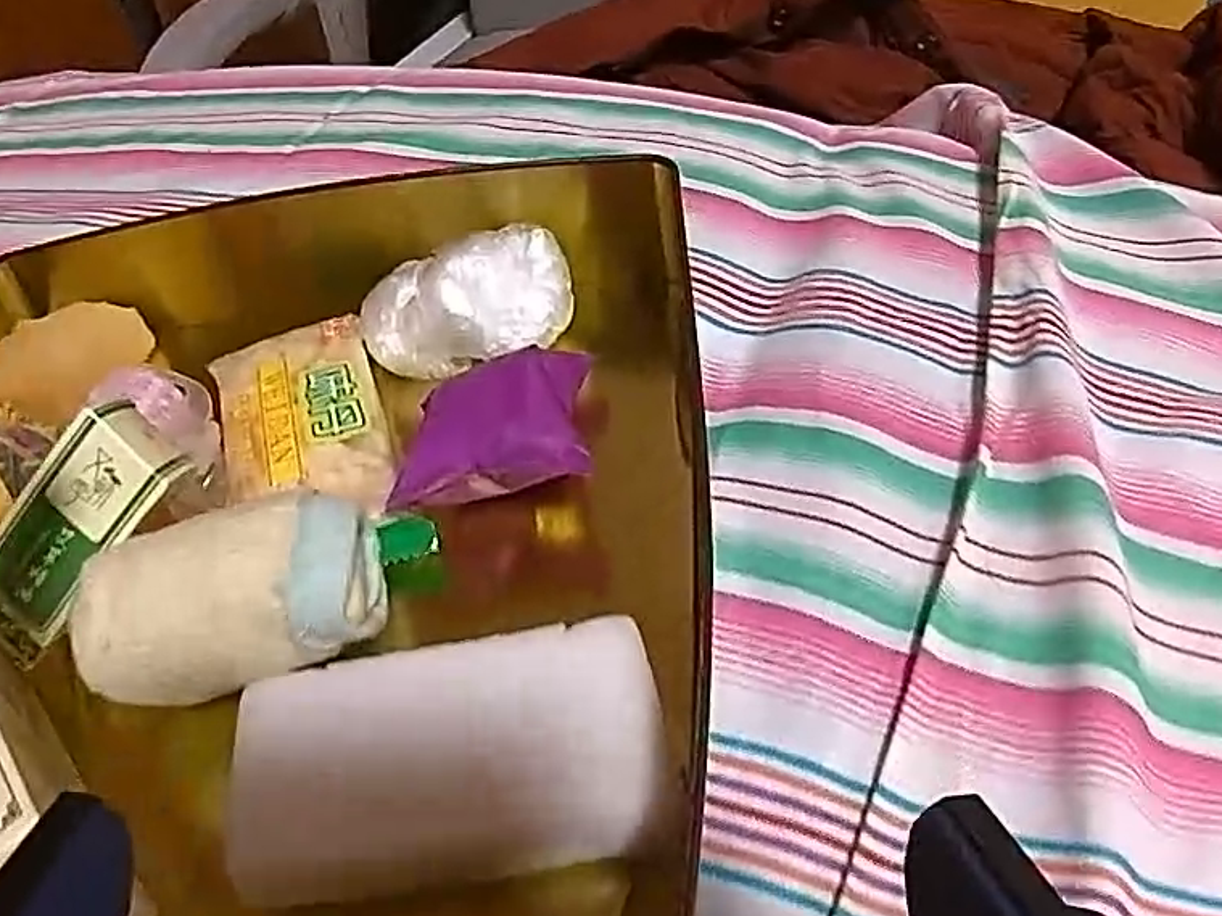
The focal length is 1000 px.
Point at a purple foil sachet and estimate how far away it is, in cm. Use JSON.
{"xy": [498, 429], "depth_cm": 26.5}
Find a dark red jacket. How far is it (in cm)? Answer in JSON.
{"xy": [1166, 66], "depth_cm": 56.1}
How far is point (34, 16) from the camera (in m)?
0.998
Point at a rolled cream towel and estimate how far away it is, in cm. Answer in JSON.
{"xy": [216, 598], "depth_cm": 21.8}
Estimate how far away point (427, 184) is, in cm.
32.0
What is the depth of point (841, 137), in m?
0.407
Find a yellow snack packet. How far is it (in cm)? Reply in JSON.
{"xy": [305, 404], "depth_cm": 29.6}
